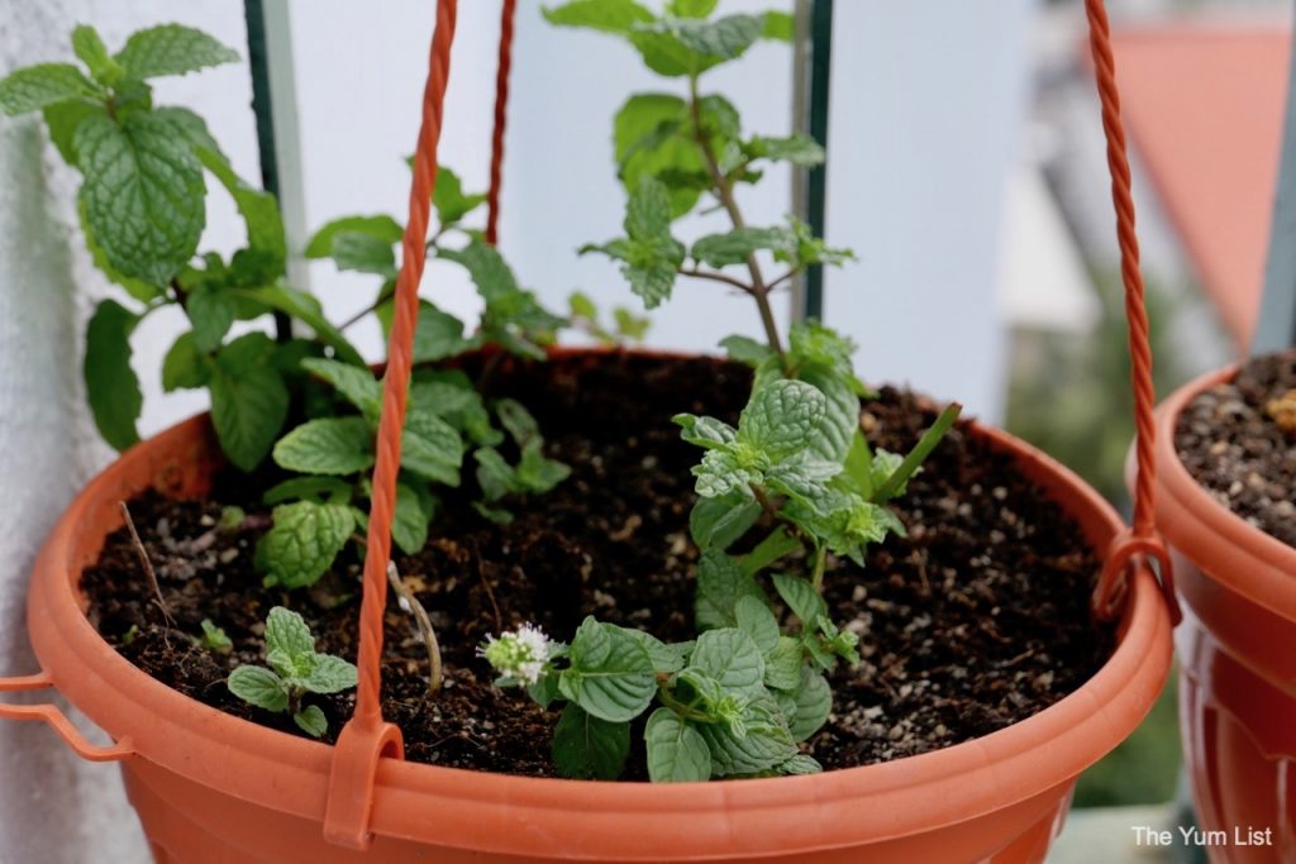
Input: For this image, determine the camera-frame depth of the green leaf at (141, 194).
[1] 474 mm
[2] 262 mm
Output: 1
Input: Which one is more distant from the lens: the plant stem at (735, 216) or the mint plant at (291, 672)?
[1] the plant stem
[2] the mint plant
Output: 1
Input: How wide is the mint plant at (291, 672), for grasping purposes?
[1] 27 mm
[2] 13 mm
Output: 1
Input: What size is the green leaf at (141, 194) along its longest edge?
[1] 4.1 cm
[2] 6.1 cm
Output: 1
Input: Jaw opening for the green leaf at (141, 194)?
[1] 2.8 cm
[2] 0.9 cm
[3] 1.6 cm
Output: 1
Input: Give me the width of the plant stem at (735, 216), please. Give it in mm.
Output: 3 mm.
